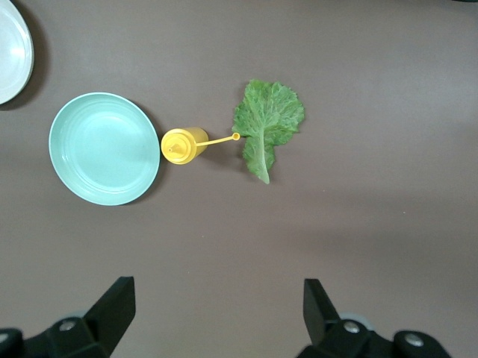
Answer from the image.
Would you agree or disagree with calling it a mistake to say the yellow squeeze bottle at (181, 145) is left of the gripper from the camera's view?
Disagree.

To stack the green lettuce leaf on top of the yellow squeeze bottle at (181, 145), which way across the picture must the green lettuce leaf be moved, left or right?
Left.

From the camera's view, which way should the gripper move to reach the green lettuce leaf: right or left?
Right.

